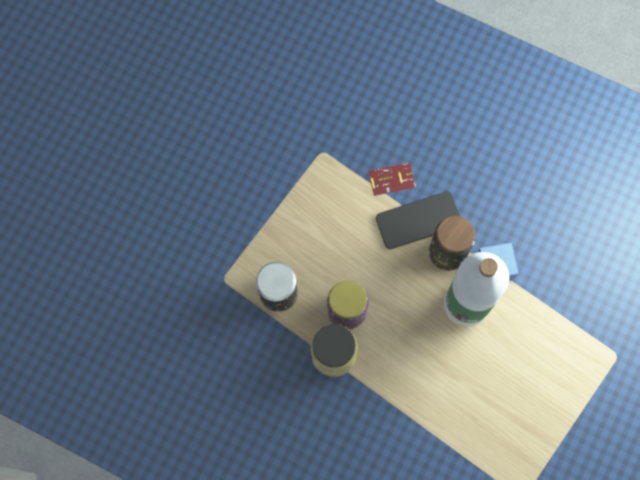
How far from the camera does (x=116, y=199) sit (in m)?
2.135

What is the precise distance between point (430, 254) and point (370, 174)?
20.6 cm

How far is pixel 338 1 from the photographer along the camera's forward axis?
224.1cm

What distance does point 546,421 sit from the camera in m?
2.011

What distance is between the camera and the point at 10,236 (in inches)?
83.38

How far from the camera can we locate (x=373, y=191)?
213.1 centimetres

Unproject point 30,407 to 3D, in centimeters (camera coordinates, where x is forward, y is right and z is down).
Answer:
(203.0, -54.7, 31.6)

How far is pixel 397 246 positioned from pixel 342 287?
0.182 meters

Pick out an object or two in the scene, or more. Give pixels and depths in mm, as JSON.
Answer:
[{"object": "card", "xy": [391, 179], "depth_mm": 2137}]

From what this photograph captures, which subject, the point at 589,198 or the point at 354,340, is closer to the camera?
the point at 354,340

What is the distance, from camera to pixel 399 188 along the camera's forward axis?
6.994ft

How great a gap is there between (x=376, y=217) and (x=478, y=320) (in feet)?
0.942

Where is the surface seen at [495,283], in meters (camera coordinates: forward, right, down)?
(1.806, 0.295, 0.073)

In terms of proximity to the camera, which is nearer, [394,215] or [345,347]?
[345,347]

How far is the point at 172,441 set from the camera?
201.0cm

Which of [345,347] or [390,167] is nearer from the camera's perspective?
[345,347]

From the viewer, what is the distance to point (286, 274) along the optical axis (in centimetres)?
197.7

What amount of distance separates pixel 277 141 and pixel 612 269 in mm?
705
